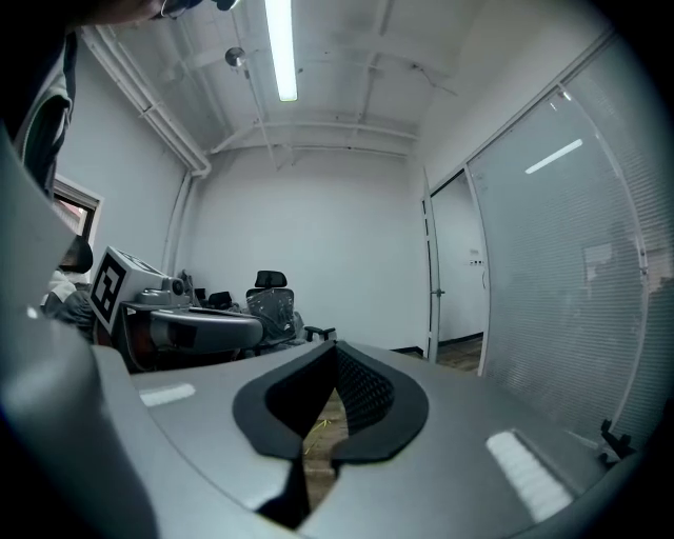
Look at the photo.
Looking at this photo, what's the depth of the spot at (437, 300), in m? Roughly 1.234m.
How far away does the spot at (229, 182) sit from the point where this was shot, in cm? Maybe 213.0cm.
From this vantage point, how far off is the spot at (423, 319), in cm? Around 204.9cm.
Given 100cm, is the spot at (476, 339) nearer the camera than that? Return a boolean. false
